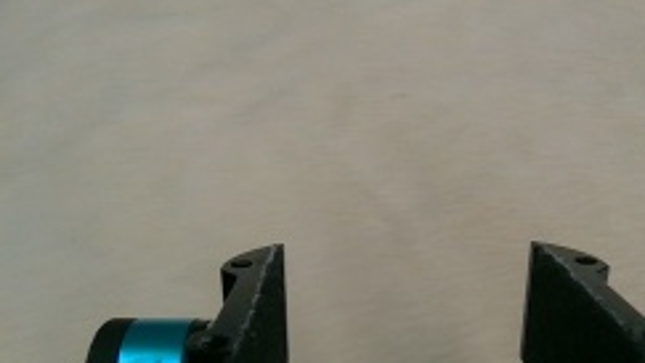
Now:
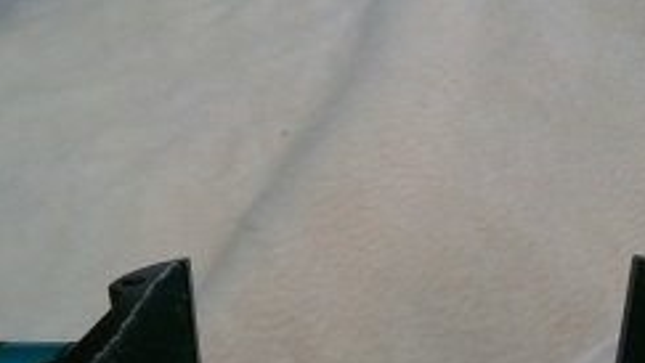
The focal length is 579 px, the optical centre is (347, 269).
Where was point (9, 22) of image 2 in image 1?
out of view
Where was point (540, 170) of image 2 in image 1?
[594, 207]
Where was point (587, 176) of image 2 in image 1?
out of view
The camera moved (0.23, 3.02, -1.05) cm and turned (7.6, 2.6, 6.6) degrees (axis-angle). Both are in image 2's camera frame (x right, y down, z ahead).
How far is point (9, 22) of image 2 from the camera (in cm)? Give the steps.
Same point in image 1: out of view, so can't triangulate
Depth by eye ~ 32.0 cm
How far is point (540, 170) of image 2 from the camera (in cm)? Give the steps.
Same point in image 1: (594, 207)
Lens distortion: small
Corrected for the turn = (594, 207) rotated by (-7.6, -2.6, -6.6) degrees = (558, 259)
Parallax in y = 259 - 170 = 89 px
Pixels from centre = 259 - 269 = -10 px
Depth = (focal length * move down - pixels from centre * move ahead) / parallax = (579 * 3.02 - (-10) * (-1.05)) / 89 = (1748.58 - 10.5) / 89 = 1738.08 / 89 = 19.5 cm
